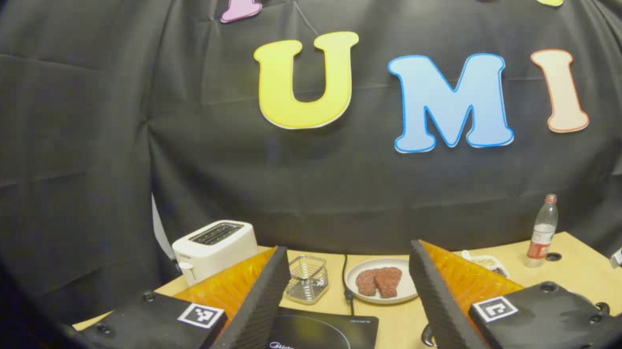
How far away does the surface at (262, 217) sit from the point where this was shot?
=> 34.6 inches
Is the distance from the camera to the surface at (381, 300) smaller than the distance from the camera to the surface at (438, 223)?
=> Yes
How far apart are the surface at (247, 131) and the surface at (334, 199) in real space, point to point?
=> 15.1 inches
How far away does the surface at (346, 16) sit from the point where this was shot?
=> 27.1 inches
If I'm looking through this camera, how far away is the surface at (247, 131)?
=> 32.6 inches
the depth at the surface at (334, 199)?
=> 31.1 inches
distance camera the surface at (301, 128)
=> 30.7 inches
